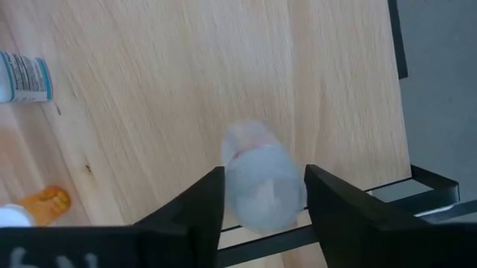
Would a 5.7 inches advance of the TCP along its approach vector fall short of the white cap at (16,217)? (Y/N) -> N
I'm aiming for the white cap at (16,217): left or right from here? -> left
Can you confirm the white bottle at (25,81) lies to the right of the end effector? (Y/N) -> N
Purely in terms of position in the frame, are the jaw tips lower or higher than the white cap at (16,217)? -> higher
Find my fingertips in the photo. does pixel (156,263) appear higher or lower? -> lower
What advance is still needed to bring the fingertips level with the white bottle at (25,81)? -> around 14.6 centimetres
